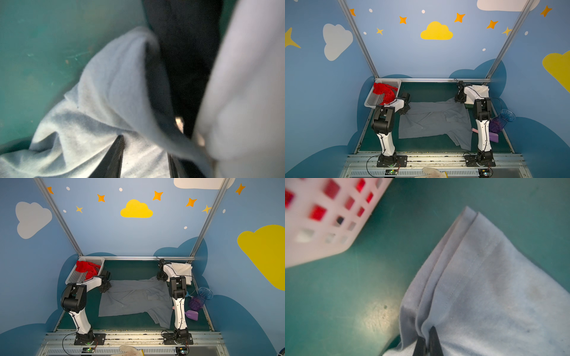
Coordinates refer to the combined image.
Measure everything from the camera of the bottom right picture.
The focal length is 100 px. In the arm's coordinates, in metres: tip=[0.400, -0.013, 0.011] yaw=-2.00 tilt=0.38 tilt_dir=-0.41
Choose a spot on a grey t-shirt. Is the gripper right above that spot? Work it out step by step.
Grey t-shirt: at (485, 286)
Spot straight below the gripper: (425, 327)
Gap right in the image: about 0.054 m
Gap up in the image: about 0.038 m
Image right, in the arm's axes = (cos(yaw), sin(yaw)) = (cos(-2.00), sin(-2.00)) = (-0.416, -0.909)
Image up, in the arm's axes = (-sin(yaw), cos(yaw)) = (0.909, -0.416)
Move = gap right * image right + gap up * image up = 0.054 * (-0.416, -0.909) + 0.038 * (0.909, -0.416) = (0.012, -0.065) m
Target = tip + move = (0.400, -0.013) + (0.012, -0.065) = (0.412, -0.078) m
Length of the move = sqrt(0.012^2 + (-0.065)^2) = 0.066 m
Lined up (within 0.02 m)? 0.066 >= 0.02, so no
